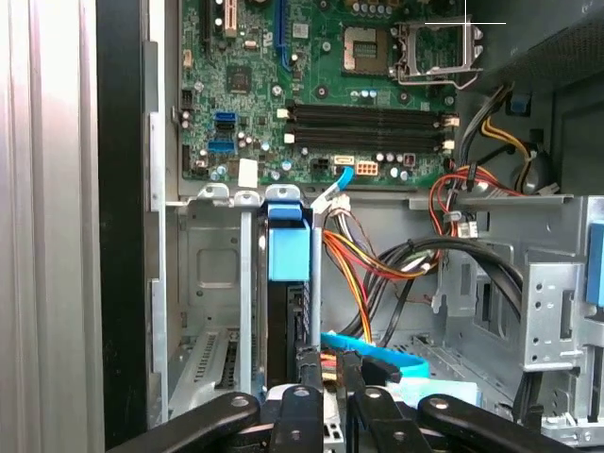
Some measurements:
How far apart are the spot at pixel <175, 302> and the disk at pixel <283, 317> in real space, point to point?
about 15.6 centimetres
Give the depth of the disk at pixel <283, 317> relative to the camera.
about 19.8 centimetres
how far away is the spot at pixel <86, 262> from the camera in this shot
about 32.9 centimetres
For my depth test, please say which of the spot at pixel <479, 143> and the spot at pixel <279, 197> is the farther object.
the spot at pixel <479, 143>
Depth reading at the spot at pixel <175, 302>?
about 31.9 centimetres
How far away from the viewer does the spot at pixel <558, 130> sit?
about 35.9 centimetres
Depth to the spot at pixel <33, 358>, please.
about 32.8 centimetres
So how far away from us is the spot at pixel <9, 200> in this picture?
about 31.7 centimetres
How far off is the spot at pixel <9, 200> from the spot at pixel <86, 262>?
about 8.2 centimetres
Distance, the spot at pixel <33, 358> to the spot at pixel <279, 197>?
about 29.7 centimetres
